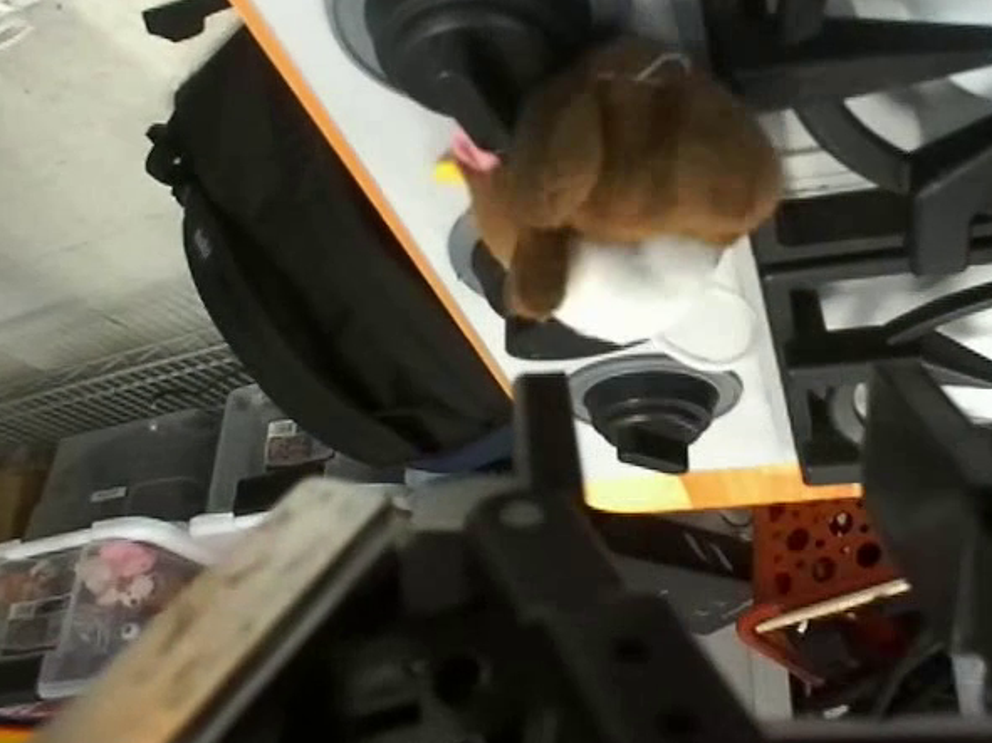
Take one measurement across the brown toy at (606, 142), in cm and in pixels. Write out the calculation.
Actual size ≈ 3.2 cm
Endpoints: (576, 66), (645, 240)
Size in the image = √((645 − 576)² + (240 − 66)²) = 187 px
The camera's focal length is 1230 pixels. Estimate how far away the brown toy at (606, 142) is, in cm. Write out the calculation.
Depth = focal length × actual size / size in the image = 1230 × 3.2 / 187 = 21.0 cm
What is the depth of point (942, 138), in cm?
23.6
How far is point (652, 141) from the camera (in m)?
0.20
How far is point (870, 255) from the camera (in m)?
0.27
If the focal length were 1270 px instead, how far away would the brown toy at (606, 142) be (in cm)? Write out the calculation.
Depth = focal length × actual size / size in the image = 1270 × 3.2 / 187 = 21.7 cm
